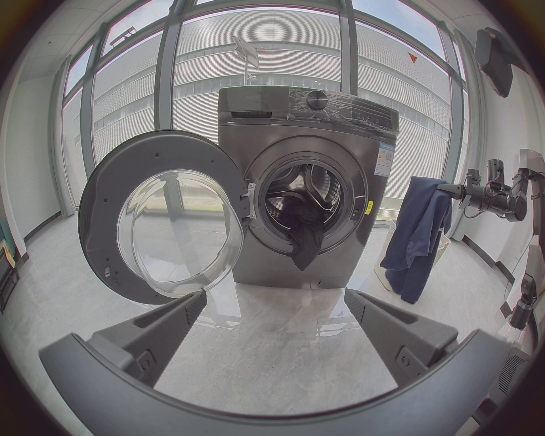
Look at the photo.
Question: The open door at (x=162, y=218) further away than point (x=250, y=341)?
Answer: no

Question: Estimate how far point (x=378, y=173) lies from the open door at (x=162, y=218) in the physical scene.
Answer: Around 63.2 centimetres, point to point.

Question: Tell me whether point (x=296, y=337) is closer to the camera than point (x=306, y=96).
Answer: no

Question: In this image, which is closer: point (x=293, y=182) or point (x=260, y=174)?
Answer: Point (x=260, y=174) is in front.

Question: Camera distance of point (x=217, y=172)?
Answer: 34.0 centimetres from the camera.

